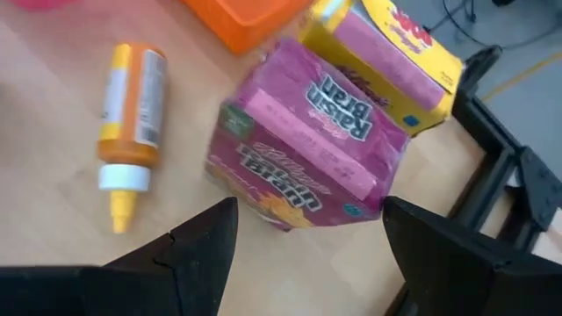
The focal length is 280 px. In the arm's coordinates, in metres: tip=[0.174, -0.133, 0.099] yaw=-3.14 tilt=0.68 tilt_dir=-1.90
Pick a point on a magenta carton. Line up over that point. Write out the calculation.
Magenta carton: at (307, 145)
Spot straight below the gripper: (260, 222)
Gap right in the picture ≈ -0.005 m (measured in the arm's xy plane; from this camera angle, the point appears right of the landing spot)
Gap up in the picture ≈ 0.020 m
Picture right, in the arm's axes = (cos(yaw), sin(yaw)) = (cos(-3.14), sin(-3.14)) = (-1.000, -0.002)
Picture up, in the arm's axes = (-sin(yaw), cos(yaw)) = (0.002, -1.000)
Move = gap right × picture right + gap up × picture up = -0.005 × (-1.000, -0.002) + 0.020 × (0.002, -1.000) = (0.005, -0.020) m
Goal = tip + move = (0.174, -0.133) + (0.005, -0.020) = (0.179, -0.153) m
Length of the move = √(0.005² + (-0.020)²) = 0.021 m
Lined up before moving (within 0.02 m)? 0.021 ≥ 0.02, so no
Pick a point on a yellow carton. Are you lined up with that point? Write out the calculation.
Yellow carton: at (395, 44)
Spot straight below the gripper: (260, 222)
Gap right in the picture ≈ 0.032 m
Gap up in the picture ≈ 0.066 m
Picture right, in the arm's axes = (cos(yaw), sin(yaw)) = (cos(-3.14), sin(-3.14)) = (-1.000, -0.002)
Picture up, in the arm's axes = (-sin(yaw), cos(yaw)) = (0.002, -1.000)
Move = gap right × picture right + gap up × picture up = 0.032 × (-1.000, -0.002) + 0.066 × (0.002, -1.000) = (-0.032, -0.066) m
Goal = tip + move = (0.174, -0.133) + (-0.032, -0.066) = (0.142, -0.199) m
Length of the move = √((-0.032)² + (-0.066)²) = 0.073 m
Lined up (within 0.02 m)? 0.073 ≥ 0.02, so no
